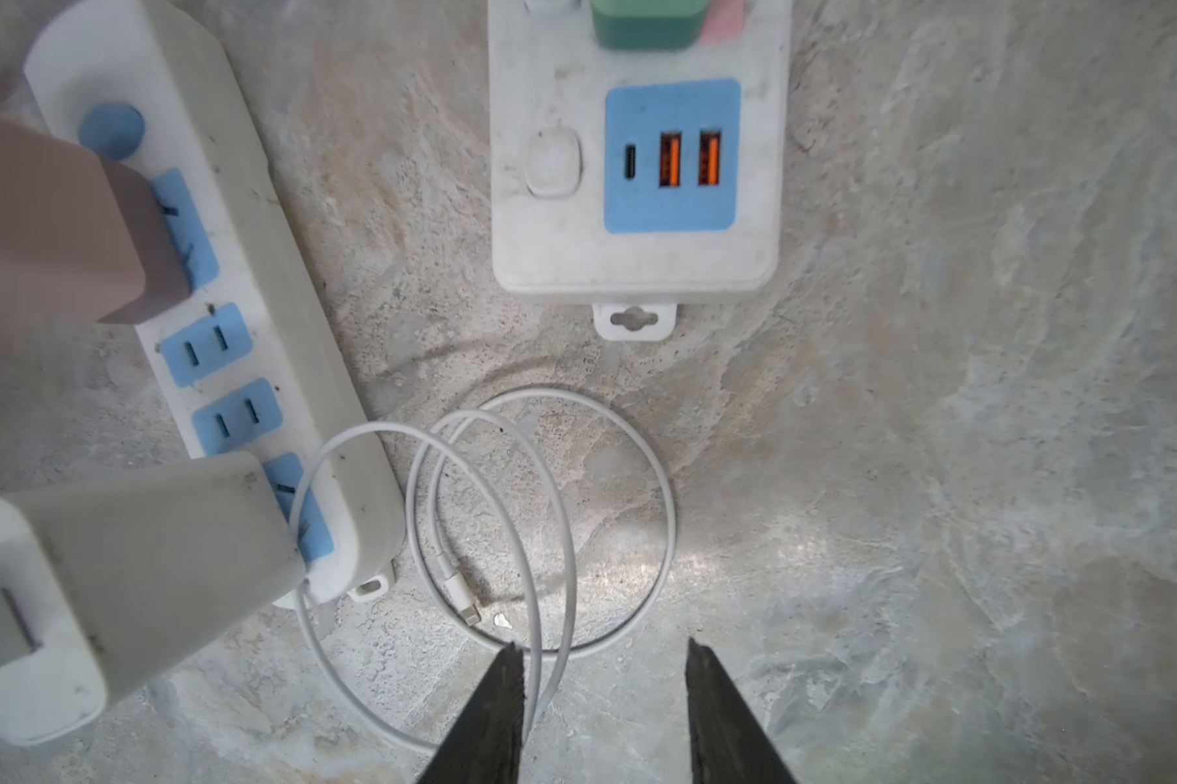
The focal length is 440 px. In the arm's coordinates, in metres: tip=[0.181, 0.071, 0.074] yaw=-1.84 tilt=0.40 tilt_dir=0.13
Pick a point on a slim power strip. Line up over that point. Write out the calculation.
Slim power strip: pixel (637, 141)
Where the gripper would land: (640, 545)
Gap right in the image ≈ 0.001 m
Gap up in the image ≈ 0.116 m
Image right, in the arm's axes = (cos(yaw), sin(yaw)) = (cos(-1.84), sin(-1.84)) = (-0.266, -0.964)
Image up, in the arm's axes = (-sin(yaw), cos(yaw)) = (0.964, -0.266)
Move = gap right · image right + gap up · image up = 0.001 · (-0.266, -0.964) + 0.116 · (0.964, -0.266) = (0.112, -0.032) m
Target = tip + move = (0.181, 0.071) + (0.112, -0.032) = (0.293, 0.039) m
Distance to move = √(0.112² + (-0.032)²) = 0.116 m
Already lined up (within 0.02 m)? 0.116 ≥ 0.02, so no
